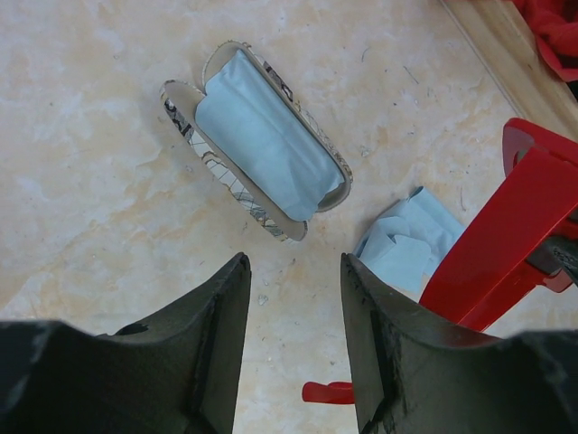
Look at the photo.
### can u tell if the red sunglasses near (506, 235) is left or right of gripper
Right

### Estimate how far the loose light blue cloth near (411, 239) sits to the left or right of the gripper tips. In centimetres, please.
Right 11.0 cm

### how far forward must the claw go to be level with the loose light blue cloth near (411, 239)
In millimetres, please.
About 120 mm

